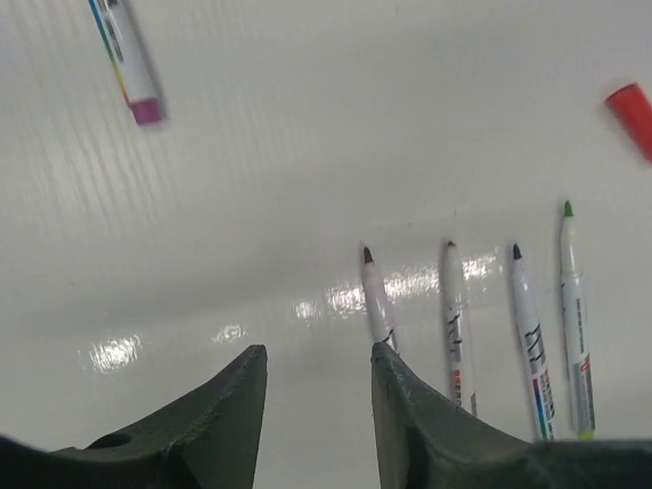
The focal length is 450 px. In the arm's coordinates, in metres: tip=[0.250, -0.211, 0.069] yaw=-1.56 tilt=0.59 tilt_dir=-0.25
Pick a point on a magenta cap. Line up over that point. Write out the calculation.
Magenta cap: at (146, 111)
Where the gripper would land: (303, 304)
Error right in the picture ≈ -0.055 m
Error up in the picture ≈ 0.079 m
Picture right, in the arm's axes = (cos(yaw), sin(yaw)) = (cos(-1.56), sin(-1.56)) = (0.011, -1.000)
Picture up, in the arm's axes = (-sin(yaw), cos(yaw)) = (1.000, 0.011)
Move = error right · picture right + error up · picture up = -0.055 · (0.011, -1.000) + 0.079 · (1.000, 0.011) = (0.078, 0.056) m
Goal = tip + move = (0.250, -0.211) + (0.078, 0.056) = (0.328, -0.155) m
Distance to move = √(0.078² + 0.056²) = 0.096 m
Lined up before the move (within 0.02 m)? 0.096 ≥ 0.02, so no
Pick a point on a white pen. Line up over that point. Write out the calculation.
White pen: at (526, 310)
Where the gripper would land: (303, 304)
Error right in the picture ≈ 0.106 m
Error up in the picture ≈ -0.007 m
Picture right, in the arm's axes = (cos(yaw), sin(yaw)) = (cos(-1.56), sin(-1.56)) = (0.011, -1.000)
Picture up, in the arm's axes = (-sin(yaw), cos(yaw)) = (1.000, 0.011)
Move = error right · picture right + error up · picture up = 0.106 · (0.011, -1.000) + (-0.007) · (1.000, 0.011) = (-0.006, -0.106) m
Goal = tip + move = (0.250, -0.211) + (-0.006, -0.106) = (0.244, -0.317) m
Distance to move = √((-0.006)² + (-0.106)²) = 0.106 m
Lined up before the move (within 0.02 m)? 0.106 ≥ 0.02, so no
